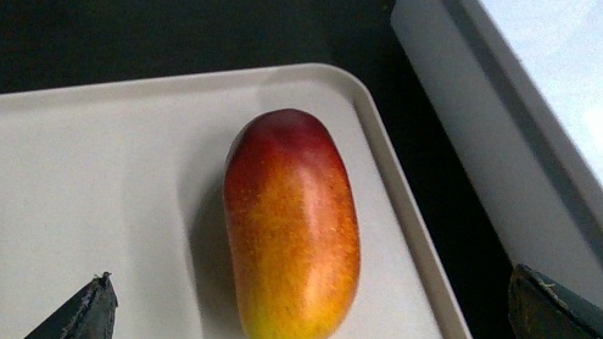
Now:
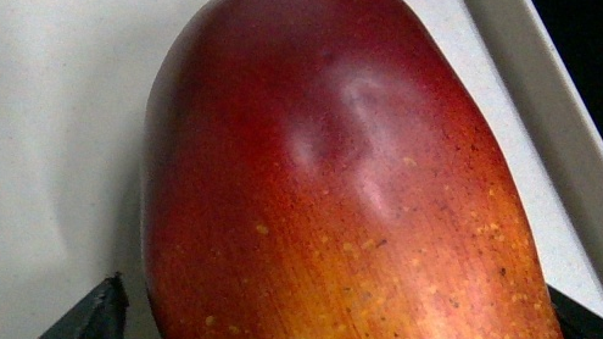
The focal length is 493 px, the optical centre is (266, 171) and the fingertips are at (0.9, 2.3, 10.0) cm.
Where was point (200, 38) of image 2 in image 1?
[252, 124]
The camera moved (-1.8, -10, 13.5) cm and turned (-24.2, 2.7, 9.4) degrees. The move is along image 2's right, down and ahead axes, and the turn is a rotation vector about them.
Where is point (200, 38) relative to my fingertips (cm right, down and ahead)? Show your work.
In image 1: (252, 124)
Lens distortion: small
Without the rotation = (252, 124) rotated by (24.2, -2.7, -9.4) degrees = (197, -103)
Shift in y = -103 - 38 = -141 px
Pixels from centre = -103 - 171 = -274 px
Depth = (focal length · move down - pixels from centre · move ahead) / shift = (493 · (-10) - (-274) · 13.5) / (-141) = (-4930 - (-3699)) / (-141) = -1231 / (-141) = 8.7 cm
Right of the camera = (x - centre x) · depth / focal length = (200 - 266) · 8.7 / 493 = -1.2 cm
Down from the camera = (y - centre y) · depth / focal length = (38 - 171) · 8.7 / 493 = -2.3 cm
Offset = (right, down, depth) - fingertips = (-1.2, -2.3, 8.7) - (0.9, 2.3, 10.0) = (-2.1, -4.6, -1.3) cm
Between the fingers? no
